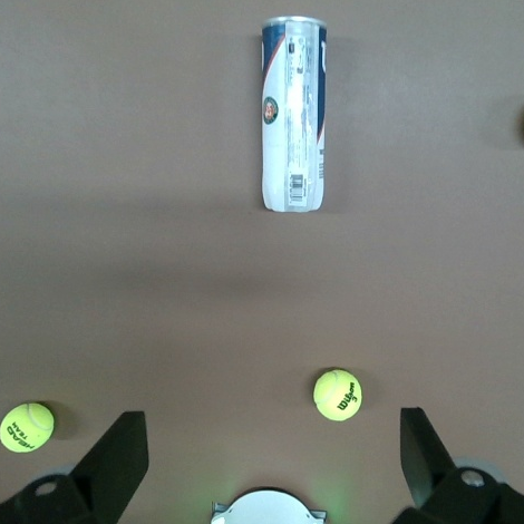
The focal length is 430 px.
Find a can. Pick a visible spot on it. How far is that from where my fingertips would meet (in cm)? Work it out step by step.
Where the fingertips would meet: pixel (274, 415), depth ≈ 16.4 cm
Can: pixel (293, 39), depth ≈ 45.9 cm
Forward = object depth − fingertip depth = 45.9 − 16.4 = 29.5 cm
Right of the fingertips ≈ 0.1 cm
Down from the fingertips ≈ -29.4 cm
Straight-line distance = √(forward² + right² + down²) = √(29.5² + 0.1² + (-29.4)²) = 41.6 cm
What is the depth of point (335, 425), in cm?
66.6
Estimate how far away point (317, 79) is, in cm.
47.7
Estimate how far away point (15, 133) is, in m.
0.553
